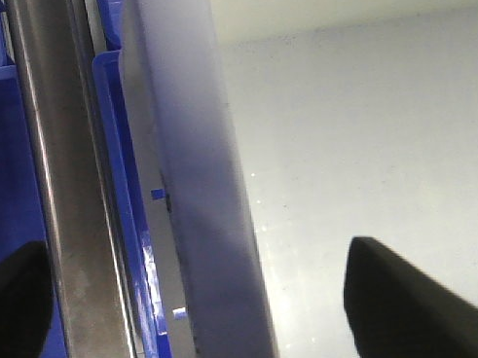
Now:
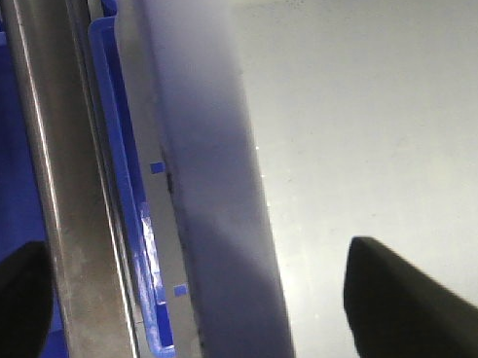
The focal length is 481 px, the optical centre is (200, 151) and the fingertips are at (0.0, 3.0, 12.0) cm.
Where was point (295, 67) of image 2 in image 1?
[288, 99]
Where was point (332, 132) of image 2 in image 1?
[324, 160]
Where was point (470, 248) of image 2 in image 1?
[461, 272]
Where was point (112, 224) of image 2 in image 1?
[114, 248]
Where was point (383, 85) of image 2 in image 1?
[372, 115]
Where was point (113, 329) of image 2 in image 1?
[114, 352]
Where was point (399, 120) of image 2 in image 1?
[388, 148]
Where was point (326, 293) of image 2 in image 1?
[322, 316]
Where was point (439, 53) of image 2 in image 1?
[424, 84]
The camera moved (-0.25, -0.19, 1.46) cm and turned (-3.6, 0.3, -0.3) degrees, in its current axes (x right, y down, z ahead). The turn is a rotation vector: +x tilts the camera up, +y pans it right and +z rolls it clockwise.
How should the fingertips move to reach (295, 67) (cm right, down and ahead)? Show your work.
In image 1: (288, 99)
Lens distortion: small
With the camera's turn undone = (288, 99) rotated by (3.6, -0.3, 0.3) degrees = (287, 69)
Disparity in x = 287 - 295 = -8 px, too small to triangulate
Depth by eye: about 29.9 cm
Right of the camera = (x - centre x) * depth / focal length = (295 - 200) * 29.9 / 481 = 5.9 cm
Down from the camera = (y - centre y) * depth / focal length = (67 - 151) * 29.9 / 481 = -5.2 cm
Offset = (right, down, depth) - fingertips = (5.9, -5.2, 29.9) - (0.0, 3.0, 12.0) = (5.9, -8.2, 17.9) cm
Between the fingers? no
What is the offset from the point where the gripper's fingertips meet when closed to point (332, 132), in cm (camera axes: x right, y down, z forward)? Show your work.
In image 1: (324, 160)
Lens distortion: small, but the shift is too small to rely on once the turn is undone
Depth by eye: about 30.1 cm
Right of the camera = (x - centre x) * depth / focal length = (332 - 200) * 30.1 / 481 = 8.3 cm
Down from the camera = (y - centre y) * depth / focal length = (132 - 151) * 30.1 / 481 = -1.2 cm
Offset = (right, down, depth) - fingertips = (8.3, -1.2, 30.1) - (0.0, 3.0, 12.0) = (8.3, -4.2, 18.1) cm
Between the fingers? no
